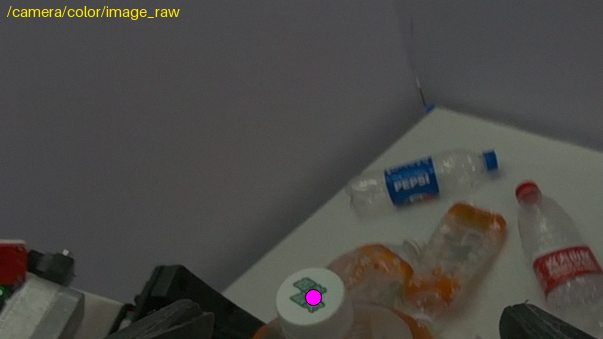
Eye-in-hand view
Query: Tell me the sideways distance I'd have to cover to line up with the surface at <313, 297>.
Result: left by 1.6 cm
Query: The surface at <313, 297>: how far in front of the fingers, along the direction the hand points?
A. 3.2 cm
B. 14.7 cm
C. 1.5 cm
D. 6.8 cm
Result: A. 3.2 cm
